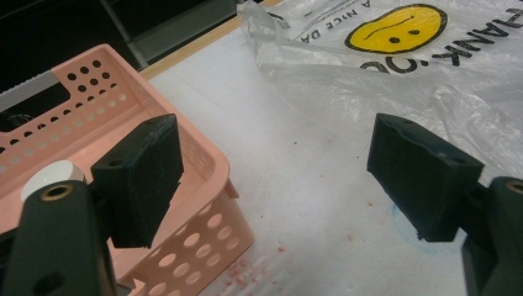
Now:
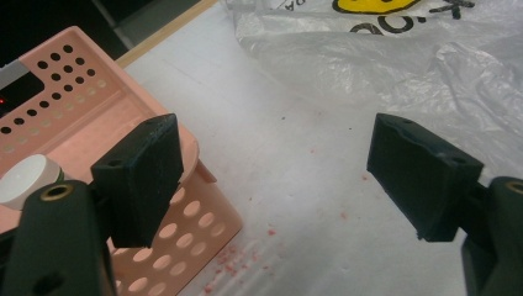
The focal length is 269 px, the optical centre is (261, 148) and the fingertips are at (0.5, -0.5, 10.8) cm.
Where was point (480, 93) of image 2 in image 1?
[470, 130]
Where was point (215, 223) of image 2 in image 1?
[231, 237]
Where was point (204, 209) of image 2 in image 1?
[224, 222]
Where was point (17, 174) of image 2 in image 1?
[45, 177]
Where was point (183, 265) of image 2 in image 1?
[198, 275]
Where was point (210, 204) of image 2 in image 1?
[230, 218]
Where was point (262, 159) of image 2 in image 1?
[273, 180]
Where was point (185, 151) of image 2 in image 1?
[217, 169]
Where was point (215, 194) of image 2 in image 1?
[235, 209]
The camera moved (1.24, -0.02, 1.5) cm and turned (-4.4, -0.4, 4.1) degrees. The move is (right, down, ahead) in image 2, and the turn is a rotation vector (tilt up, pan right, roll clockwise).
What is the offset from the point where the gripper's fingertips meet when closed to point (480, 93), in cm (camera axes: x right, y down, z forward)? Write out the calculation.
Same point in image 1: (470, 130)
Lens distortion: small
Without the rotation = (470, 130) rotated by (4.4, 0.4, -4.1) degrees = (473, 94)
Disparity in x = 473 - 480 = -7 px, too small to triangulate
Depth by eye ≈ 18.1 cm
Right of the camera ≈ 14.9 cm
Down from the camera ≈ -3.8 cm
From the fingertips = (right, down, depth) - fingertips = (14.9, -3.8, 18.1) - (0.5, -0.5, 10.8) = (14.4, -3.3, 7.3) cm
Would the fingertips close on that exact spot? no
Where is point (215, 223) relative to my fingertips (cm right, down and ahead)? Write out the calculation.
Same point in image 1: (231, 237)
Lens distortion: small
Without the rotation = (231, 237) rotated by (4.4, 0.4, -4.1) degrees = (239, 216)
Disparity in x = 239 - 215 = 24 px
Pixels from centre = 239 - 261 = -22 px
Depth = (focal length * move right - pixels from centre * move ahead) / disparity = (269 * 1.24 - (-22) * 1.5) / 24 = (333.56 - (-33)) / 24 = 366.56 / 24 = 15.3 cm
Right of the camera = (x - centre x) * depth / focal length = (215 - 261) * 15.3 / 269 = -2.6 cm
Down from the camera = (y - centre y) * depth / focal length = (223 - 148) * 15.3 / 269 = 4.3 cm
From the fingertips = (right, down, depth) - fingertips = (-2.6, 4.3, 15.3) - (0.5, -0.5, 10.8) = (-3.1, 4.8, 4.5) cm
Would the fingertips close on that exact spot? no
